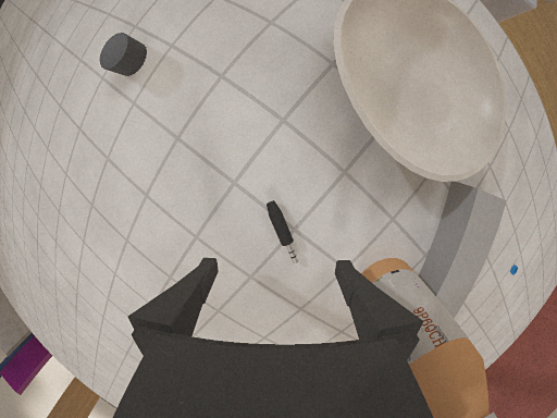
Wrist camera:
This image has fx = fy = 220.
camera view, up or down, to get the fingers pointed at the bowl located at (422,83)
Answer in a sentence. The answer is up.
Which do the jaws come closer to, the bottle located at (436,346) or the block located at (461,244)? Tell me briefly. The bottle.
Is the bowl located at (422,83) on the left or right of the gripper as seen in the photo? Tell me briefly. Confirmed: right.
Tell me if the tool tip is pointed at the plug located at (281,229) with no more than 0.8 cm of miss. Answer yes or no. no
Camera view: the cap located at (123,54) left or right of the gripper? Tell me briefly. Left, no doubt.
